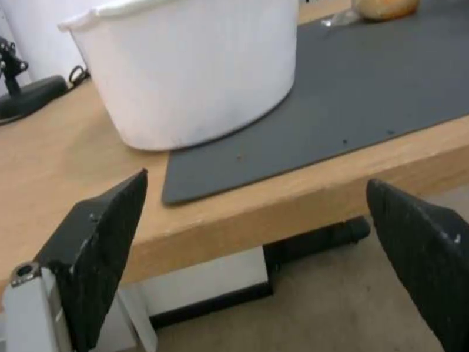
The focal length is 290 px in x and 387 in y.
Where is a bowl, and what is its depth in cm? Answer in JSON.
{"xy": [192, 58], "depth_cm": 20.6}
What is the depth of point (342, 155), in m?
0.190
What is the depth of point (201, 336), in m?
1.108
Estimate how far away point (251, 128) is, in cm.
24.7
